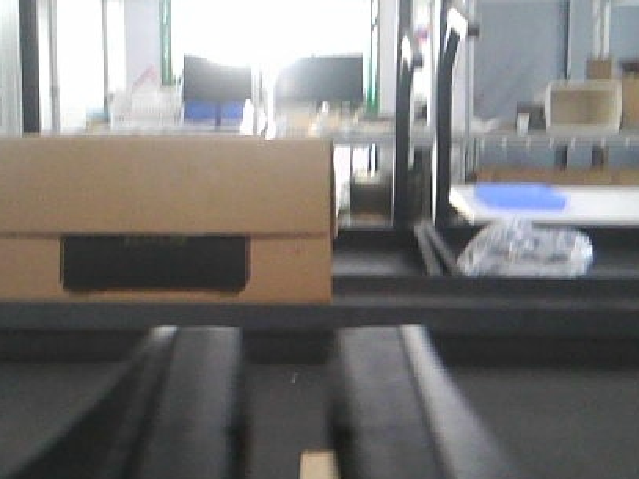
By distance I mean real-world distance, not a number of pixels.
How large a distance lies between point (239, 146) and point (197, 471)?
0.962m

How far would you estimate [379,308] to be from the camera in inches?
40.44

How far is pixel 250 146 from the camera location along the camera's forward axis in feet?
3.356

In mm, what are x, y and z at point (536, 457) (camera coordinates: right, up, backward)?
(211, -211, -811)

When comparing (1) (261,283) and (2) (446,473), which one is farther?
(1) (261,283)

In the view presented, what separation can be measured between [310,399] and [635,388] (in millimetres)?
385

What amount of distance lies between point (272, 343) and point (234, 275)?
0.101 m

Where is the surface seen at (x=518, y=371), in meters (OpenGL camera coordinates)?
(0.249, -0.163, -1.022)

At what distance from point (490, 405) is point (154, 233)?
1.542 feet

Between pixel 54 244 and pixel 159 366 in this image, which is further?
pixel 54 244

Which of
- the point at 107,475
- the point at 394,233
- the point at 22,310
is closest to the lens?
the point at 107,475

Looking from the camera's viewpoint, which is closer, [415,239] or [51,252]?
[51,252]

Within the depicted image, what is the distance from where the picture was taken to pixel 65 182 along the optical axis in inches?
40.34

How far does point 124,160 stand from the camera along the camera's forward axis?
102.2cm

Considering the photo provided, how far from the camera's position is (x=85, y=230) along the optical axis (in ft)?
3.403

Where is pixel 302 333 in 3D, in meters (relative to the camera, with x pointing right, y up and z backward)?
(-0.023, -0.122, -1.040)

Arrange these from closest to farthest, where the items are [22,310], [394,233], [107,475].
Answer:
[107,475] → [22,310] → [394,233]

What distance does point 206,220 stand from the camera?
3.400ft

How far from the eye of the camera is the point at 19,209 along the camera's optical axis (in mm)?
1029

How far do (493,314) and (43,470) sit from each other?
0.991 meters

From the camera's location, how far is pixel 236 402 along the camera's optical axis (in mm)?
87

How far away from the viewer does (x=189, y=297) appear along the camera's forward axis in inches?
41.47

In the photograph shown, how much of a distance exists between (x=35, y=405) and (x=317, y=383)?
0.330 m
